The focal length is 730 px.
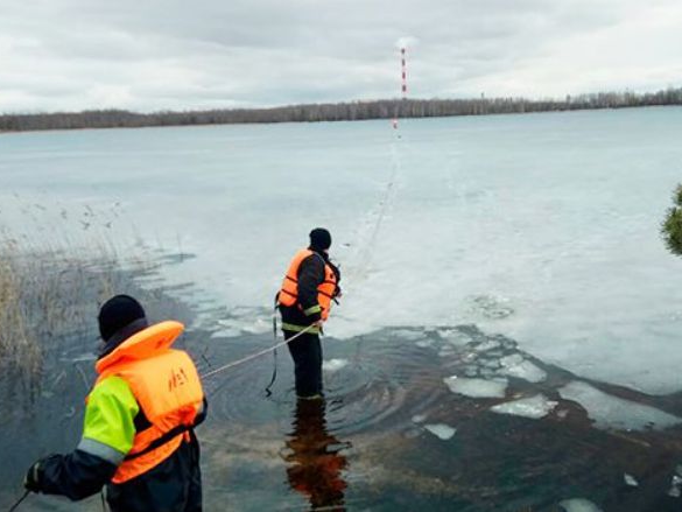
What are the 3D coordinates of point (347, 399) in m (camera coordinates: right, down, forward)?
(0.06, 1.15, 5.87)

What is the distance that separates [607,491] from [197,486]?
256 centimetres

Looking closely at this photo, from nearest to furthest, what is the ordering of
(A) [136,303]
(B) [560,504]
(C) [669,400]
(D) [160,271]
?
(A) [136,303]
(B) [560,504]
(C) [669,400]
(D) [160,271]

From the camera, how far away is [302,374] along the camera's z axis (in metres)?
5.77

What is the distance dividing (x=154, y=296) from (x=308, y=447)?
4.59 metres

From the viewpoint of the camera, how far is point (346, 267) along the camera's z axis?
33.7 ft

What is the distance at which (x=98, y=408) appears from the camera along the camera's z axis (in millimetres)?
2545

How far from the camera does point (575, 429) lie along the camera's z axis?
514cm

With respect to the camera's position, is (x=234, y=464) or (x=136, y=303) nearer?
(x=136, y=303)

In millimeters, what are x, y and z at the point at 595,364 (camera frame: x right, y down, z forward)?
(2212, 944, 6350)

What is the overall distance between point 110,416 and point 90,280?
7.96m

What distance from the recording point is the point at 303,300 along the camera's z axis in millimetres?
5290

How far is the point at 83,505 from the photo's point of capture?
437 centimetres

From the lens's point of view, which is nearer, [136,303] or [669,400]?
[136,303]

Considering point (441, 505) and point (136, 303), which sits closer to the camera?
point (136, 303)

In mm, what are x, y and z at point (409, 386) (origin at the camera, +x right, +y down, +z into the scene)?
(573, 1087, 6077)

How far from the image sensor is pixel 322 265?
17.4 ft

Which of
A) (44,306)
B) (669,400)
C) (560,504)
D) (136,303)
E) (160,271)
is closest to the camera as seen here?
(136,303)

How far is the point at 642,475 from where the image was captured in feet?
14.7

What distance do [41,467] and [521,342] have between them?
5176 mm

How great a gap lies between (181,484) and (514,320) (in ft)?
17.6

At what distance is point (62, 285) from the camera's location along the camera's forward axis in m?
9.84

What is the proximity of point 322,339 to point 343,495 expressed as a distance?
3.05m
